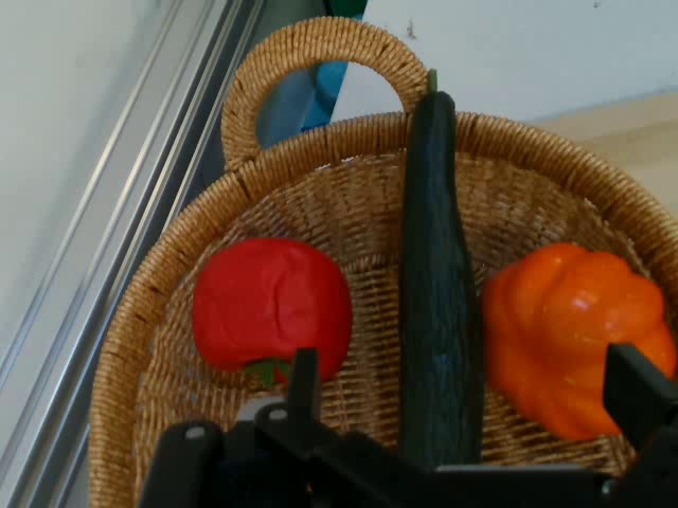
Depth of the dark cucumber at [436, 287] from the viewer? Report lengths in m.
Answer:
0.264 m or so.
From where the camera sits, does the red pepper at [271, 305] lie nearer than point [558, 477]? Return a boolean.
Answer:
false
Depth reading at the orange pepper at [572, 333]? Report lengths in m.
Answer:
Its depth is about 0.241 m.
